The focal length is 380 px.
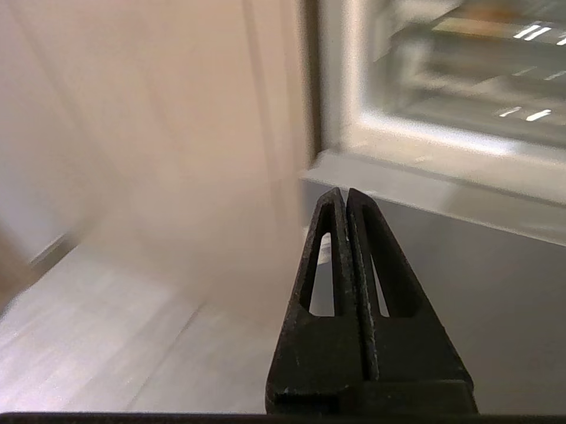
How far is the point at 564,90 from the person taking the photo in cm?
35.1

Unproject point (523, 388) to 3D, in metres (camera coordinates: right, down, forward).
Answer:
(0.359, 0.264, 0.535)

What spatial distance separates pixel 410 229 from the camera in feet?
1.382

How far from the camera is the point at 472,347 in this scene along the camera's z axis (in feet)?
1.687

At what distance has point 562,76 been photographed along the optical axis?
0.343 meters

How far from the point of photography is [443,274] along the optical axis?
44.4 centimetres

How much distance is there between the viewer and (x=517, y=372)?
0.513 metres

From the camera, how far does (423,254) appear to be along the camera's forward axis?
436 millimetres

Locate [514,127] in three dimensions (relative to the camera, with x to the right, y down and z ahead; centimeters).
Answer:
(24.8, -9.1, 38.7)

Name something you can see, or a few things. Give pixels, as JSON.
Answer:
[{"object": "lowest grey panel", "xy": [523, 306]}]

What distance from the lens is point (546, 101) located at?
1.192 feet
